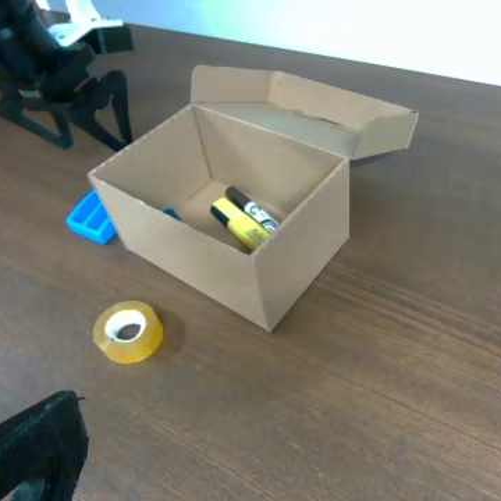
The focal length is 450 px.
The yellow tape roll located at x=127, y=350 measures 53 mm across.
